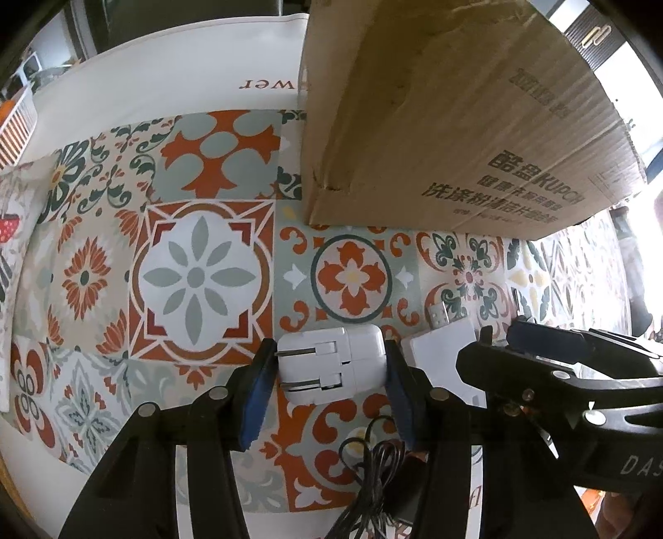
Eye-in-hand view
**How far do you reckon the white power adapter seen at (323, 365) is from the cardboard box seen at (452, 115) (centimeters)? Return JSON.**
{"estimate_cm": 10.1}

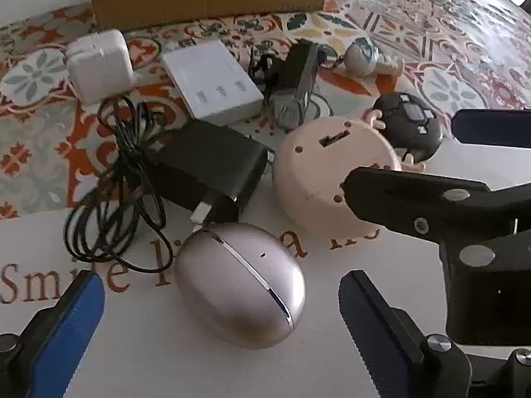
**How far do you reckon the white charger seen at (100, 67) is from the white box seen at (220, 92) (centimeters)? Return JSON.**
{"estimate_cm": 8.6}

